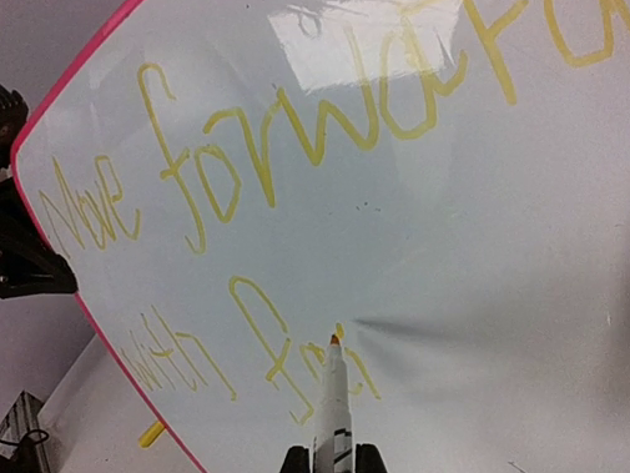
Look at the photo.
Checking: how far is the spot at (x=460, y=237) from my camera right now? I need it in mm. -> 122 millimeters
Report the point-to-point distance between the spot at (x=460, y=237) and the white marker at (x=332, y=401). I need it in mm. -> 61 millimeters
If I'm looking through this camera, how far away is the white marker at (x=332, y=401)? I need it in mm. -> 116 millimeters
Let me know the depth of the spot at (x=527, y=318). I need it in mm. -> 124 millimeters
